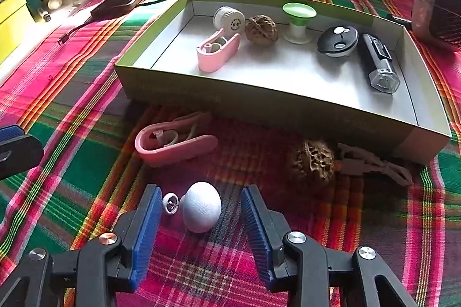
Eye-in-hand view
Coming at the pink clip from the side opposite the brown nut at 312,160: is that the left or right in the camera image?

Left

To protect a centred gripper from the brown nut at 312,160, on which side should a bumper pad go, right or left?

Right

